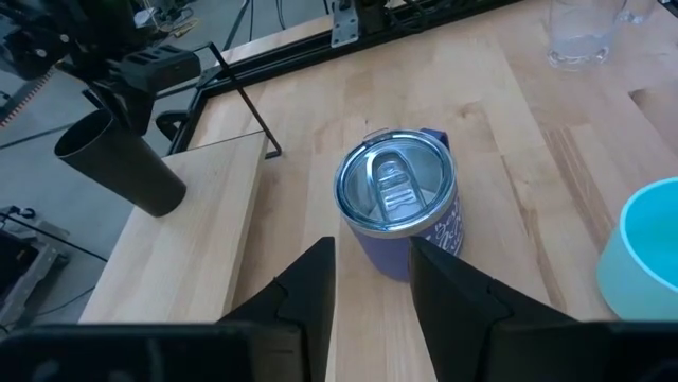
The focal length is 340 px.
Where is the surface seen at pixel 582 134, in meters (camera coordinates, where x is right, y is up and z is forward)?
(0.254, 0.064, 0.358)

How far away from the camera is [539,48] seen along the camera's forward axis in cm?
45.5

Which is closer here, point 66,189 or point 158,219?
point 158,219

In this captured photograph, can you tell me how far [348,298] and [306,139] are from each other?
0.847 ft

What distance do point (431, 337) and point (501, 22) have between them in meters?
0.565

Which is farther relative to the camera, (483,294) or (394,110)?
(394,110)

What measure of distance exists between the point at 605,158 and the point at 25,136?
432.1 cm

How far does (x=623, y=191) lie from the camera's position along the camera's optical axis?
309 millimetres

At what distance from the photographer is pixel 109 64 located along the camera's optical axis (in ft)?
0.929

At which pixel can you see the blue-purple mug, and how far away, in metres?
(397, 202), 0.266 metres

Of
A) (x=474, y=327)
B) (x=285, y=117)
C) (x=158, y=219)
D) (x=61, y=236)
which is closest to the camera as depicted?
(x=474, y=327)

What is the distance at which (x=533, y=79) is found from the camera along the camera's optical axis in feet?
1.399

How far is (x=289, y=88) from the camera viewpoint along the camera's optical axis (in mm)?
613

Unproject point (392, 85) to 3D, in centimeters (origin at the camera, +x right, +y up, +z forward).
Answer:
(7.7, 16.4, 51.6)

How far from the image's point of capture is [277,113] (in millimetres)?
581

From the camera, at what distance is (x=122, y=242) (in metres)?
0.439

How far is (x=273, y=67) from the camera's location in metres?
0.643

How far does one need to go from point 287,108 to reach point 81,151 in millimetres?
307
